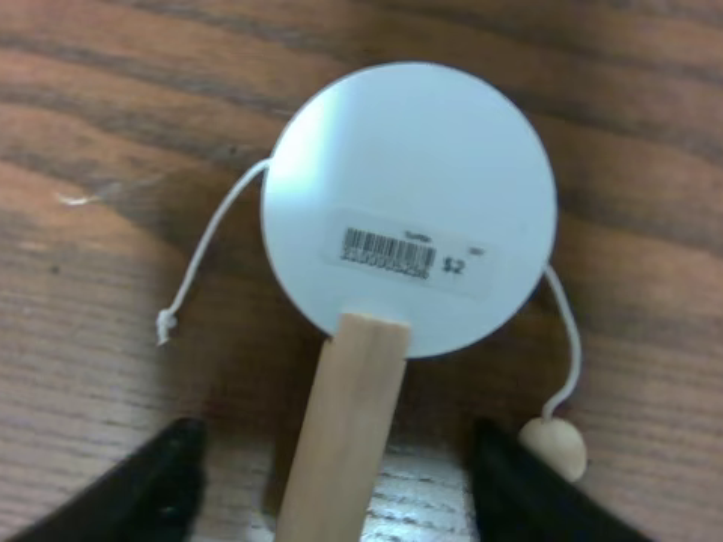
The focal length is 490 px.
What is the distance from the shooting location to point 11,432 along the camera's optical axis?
97mm

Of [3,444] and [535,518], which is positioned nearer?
[535,518]

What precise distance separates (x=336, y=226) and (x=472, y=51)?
0.042 meters

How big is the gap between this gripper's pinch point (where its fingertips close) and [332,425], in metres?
0.015

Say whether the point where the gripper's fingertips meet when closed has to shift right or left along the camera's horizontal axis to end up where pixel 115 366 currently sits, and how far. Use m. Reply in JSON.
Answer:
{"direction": "left", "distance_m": 0.042}

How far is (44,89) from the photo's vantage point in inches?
3.54

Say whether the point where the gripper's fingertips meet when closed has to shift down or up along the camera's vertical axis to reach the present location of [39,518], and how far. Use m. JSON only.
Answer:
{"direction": "down", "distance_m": 0.019}

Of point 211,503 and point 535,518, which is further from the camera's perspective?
point 211,503

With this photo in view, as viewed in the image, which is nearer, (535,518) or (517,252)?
(535,518)

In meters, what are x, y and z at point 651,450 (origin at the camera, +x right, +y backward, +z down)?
(0.057, -0.101, 0.036)

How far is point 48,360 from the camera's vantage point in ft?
0.313

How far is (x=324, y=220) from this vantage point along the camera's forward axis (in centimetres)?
8.2

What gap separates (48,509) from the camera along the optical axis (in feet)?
0.323

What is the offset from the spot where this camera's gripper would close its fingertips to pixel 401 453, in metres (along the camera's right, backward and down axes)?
(0.016, -0.004, 0.003)

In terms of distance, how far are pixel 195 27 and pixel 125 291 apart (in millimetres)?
52

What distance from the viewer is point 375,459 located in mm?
85

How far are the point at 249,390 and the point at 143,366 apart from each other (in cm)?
2.2

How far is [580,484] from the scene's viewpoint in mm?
101

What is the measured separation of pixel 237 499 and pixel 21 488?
0.046m

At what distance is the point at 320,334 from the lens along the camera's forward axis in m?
0.096

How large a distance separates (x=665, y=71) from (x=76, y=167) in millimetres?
113

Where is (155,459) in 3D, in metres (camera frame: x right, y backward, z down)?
(-0.032, -0.075, 0.030)

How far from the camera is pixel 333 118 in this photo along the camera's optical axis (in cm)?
8.1

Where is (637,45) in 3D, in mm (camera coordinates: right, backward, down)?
(50, -93, -41)

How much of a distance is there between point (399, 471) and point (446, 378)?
0.071 feet
